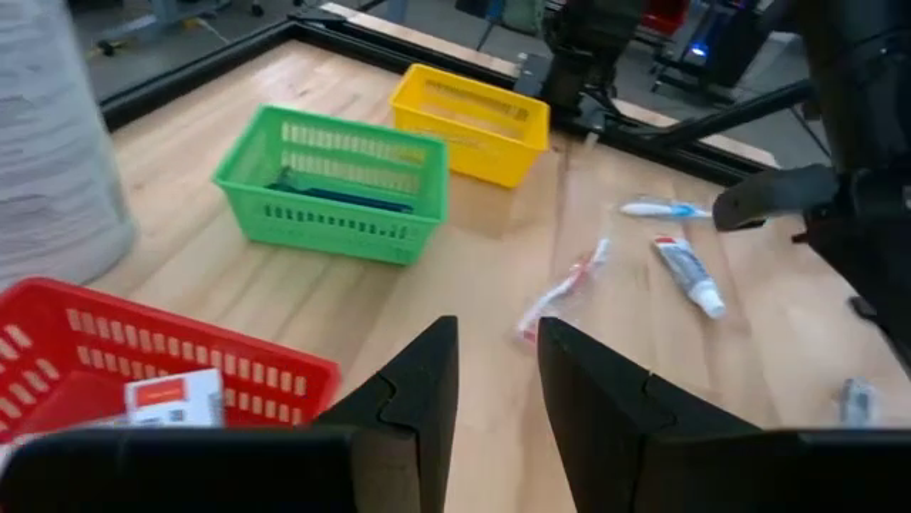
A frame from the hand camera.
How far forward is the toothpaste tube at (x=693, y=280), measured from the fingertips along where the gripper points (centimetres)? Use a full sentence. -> Along the gripper's pointing direction, the toothpaste tube at (x=693, y=280) lies ahead of the fingertips by 27.7 cm.
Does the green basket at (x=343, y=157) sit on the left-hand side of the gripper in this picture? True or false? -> true
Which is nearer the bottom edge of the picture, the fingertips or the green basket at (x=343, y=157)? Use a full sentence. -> The fingertips are nearer the bottom of the picture than the green basket at (x=343, y=157).
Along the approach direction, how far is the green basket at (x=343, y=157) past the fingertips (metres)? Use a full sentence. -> Only counting the approach direction, the green basket at (x=343, y=157) is forward of the fingertip plane by 0.298 m.
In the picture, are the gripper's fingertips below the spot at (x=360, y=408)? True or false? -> False.
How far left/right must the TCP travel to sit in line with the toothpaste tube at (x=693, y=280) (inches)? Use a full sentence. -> To line the gripper up with the toothpaste tube at (x=693, y=280), it needs to move 7.7 in to the right.
